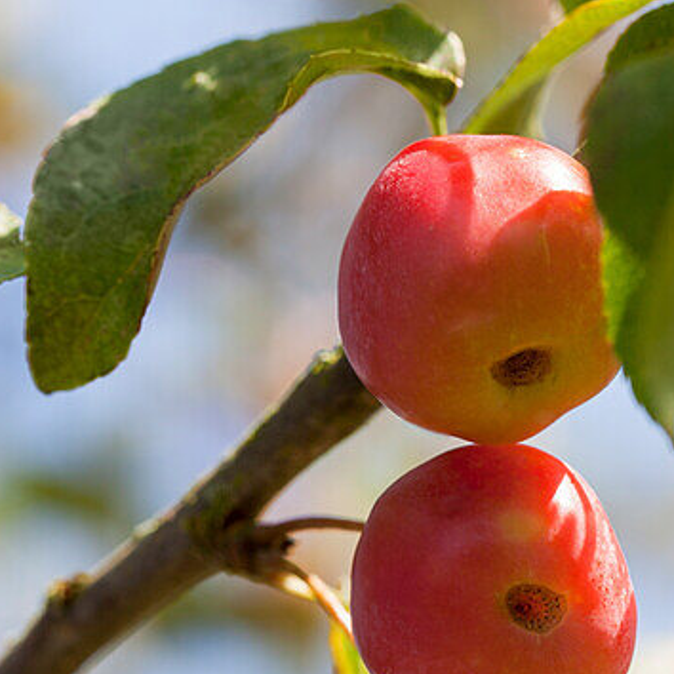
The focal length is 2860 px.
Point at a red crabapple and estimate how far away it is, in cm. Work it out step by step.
Pixel: (476, 288)
Edges: (469, 138), (486, 440)
Size in pixels = √((486 - 469)² + (440 - 138)²) = 302 px
Real size ≈ 2.9 cm
Depth = focal length × real size / size in pixels = 2860 × 2.9 / 302 = 27.5 cm
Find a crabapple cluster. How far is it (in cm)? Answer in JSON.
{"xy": [478, 545], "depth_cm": 27.9}
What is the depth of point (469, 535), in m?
0.280
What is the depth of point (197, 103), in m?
0.281
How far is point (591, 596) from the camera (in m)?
0.283
